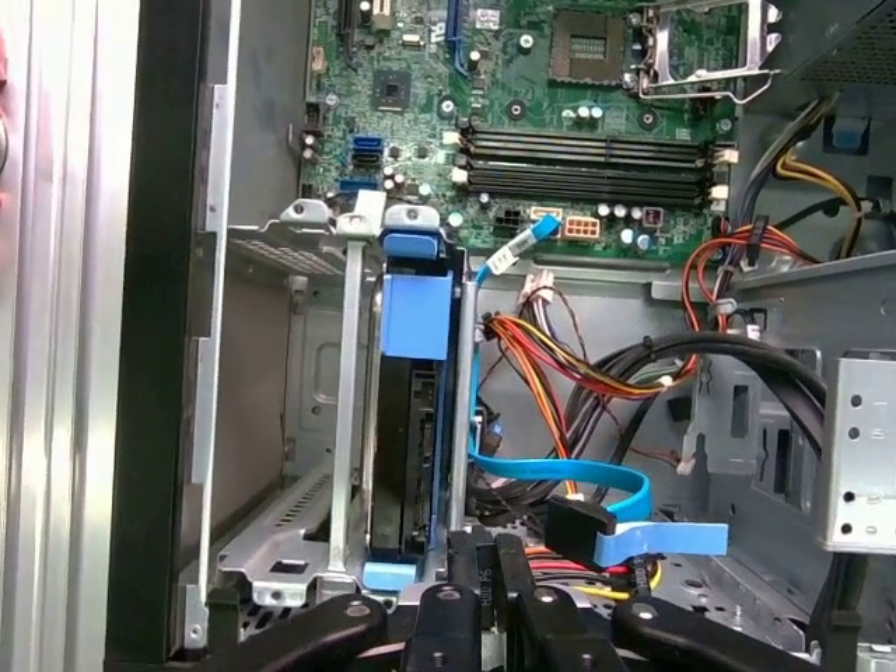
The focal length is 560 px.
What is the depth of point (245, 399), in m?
0.255
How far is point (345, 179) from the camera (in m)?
0.311
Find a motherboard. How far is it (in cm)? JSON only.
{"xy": [496, 112], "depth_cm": 31.3}
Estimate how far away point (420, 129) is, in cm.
31.3
